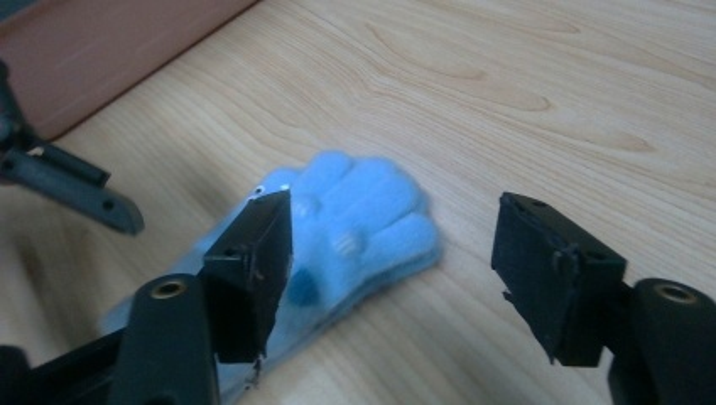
**Which one is more distant from the lens: the spot at pixel column 620, row 78 or the spot at pixel column 306, row 336?**
The spot at pixel column 620, row 78 lies farther out.

**i need the depth for the spot at pixel column 385, row 137**
That's 20.6 centimetres.

**Please identify which of the spot at pixel column 674, row 270 and the spot at pixel column 196, row 213 is nearest the camera.**
It's the spot at pixel column 674, row 270.

**Measure the straight-line distance from the spot at pixel column 630, row 22 to the spot at pixel column 620, row 78.**
Roughly 4.8 centimetres in a straight line.

**Let me know whether the spot at pixel column 630, row 22 is farther from the camera than 30 centimetres.**
No

**Check: the spot at pixel column 623, row 100 nearer than 10 centimetres to camera?**
No

**need distance the spot at pixel column 674, row 270 to the spot at pixel column 623, row 100**
About 9.3 centimetres.

**Taking depth into account, what's the distance between the spot at pixel column 306, row 336 and the spot at pixel column 196, row 213?**
About 10.1 centimetres.

